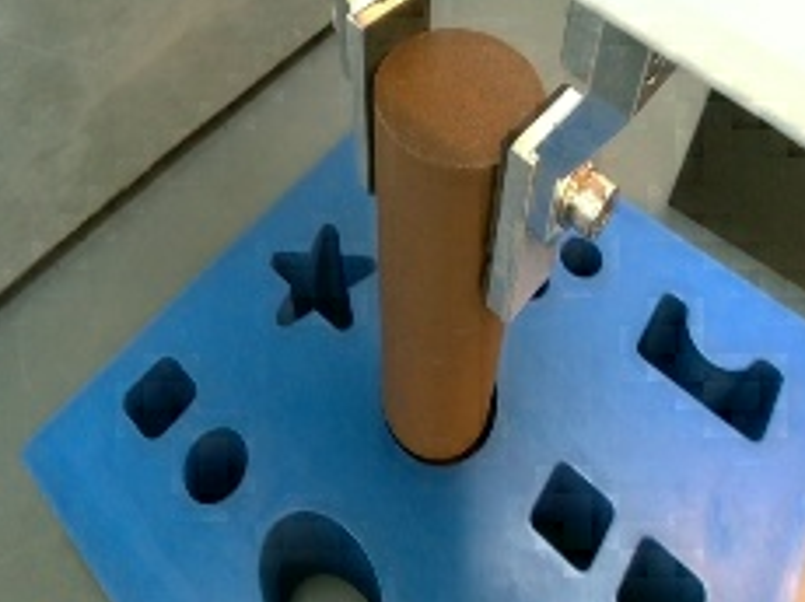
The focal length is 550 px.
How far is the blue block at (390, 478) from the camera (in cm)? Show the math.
Physical size ≈ 25.8 cm
Opposite edges: (63, 408), (799, 567)
Size in pixels = √((799 − 63)² + (567 − 408)²) = 753 px
Distance from the camera = focal length × physical size ÷ size in pixels = 550 × 25.8 ÷ 753 = 18.8 cm
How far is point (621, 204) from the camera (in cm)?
25.0
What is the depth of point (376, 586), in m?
0.181
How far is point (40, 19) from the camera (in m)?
0.292
